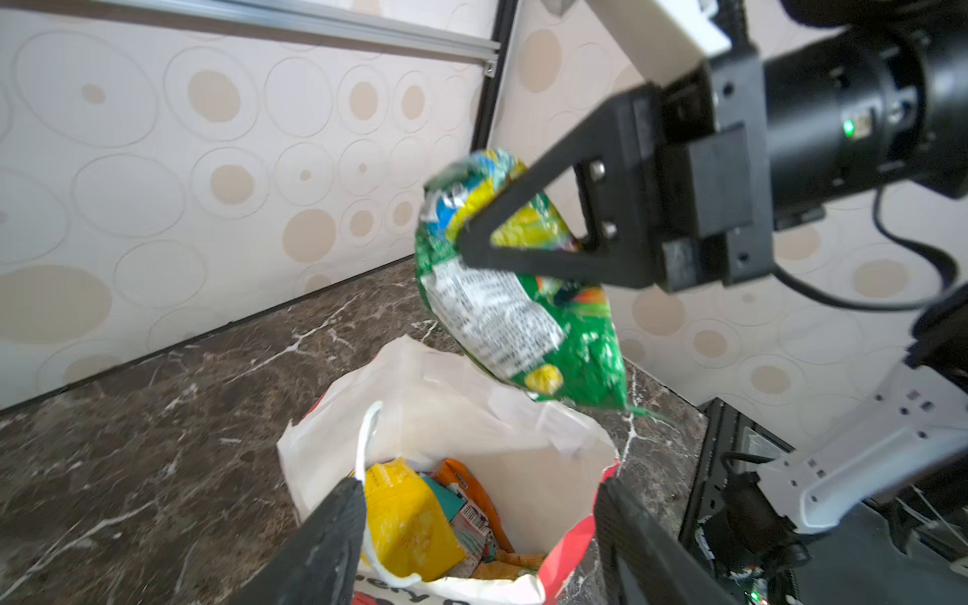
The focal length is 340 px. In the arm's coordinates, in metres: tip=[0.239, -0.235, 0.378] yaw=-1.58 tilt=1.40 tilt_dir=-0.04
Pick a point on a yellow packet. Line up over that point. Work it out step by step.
Yellow packet: pixel (415, 540)
Where the gripper would land: below the image
Error right in the image ≈ -0.002 m
Error up in the image ≈ 0.088 m
Image right, in the arm's axes = (cos(yaw), sin(yaw)) = (cos(-1.58), sin(-1.58)) = (-0.009, -1.000)
Image up, in the arm's axes = (-sin(yaw), cos(yaw)) = (1.000, -0.009)
Move = error right × image right + error up × image up = -0.002 × (-0.009, -1.000) + 0.088 × (1.000, -0.009) = (0.088, 0.001) m
New position = tip + move = (0.239, -0.235) + (0.088, 0.001) = (0.327, -0.234) m
Length of the move = √(0.088² + 0.001²) = 0.088 m
Lined up before moving (within 0.02 m)? 0.088 ≥ 0.02, so no
